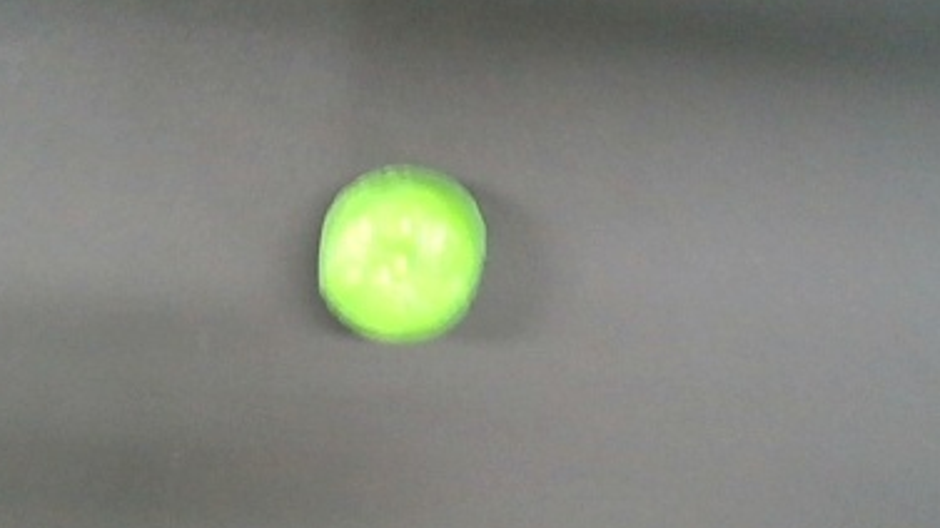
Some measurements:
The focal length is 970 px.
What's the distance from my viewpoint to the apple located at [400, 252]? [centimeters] From where the picture was taken, the apple located at [400, 252] is about 38.2 centimeters away.
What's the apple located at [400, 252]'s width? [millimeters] The width of the apple located at [400, 252] is 69 millimeters.
